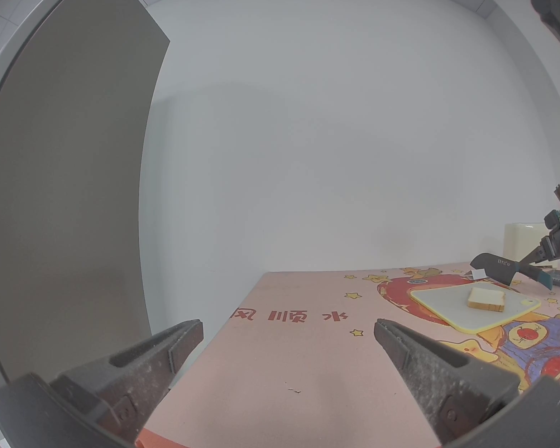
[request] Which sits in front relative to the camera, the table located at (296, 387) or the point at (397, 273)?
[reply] table located at (296, 387)
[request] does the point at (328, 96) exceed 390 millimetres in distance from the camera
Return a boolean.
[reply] true
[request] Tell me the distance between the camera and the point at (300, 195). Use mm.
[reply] 632
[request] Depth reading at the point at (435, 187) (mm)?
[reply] 585
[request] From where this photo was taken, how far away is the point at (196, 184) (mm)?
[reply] 668
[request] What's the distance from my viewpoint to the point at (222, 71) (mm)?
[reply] 677
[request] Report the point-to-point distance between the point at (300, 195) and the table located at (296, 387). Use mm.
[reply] 555
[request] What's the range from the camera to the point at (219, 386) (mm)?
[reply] 141
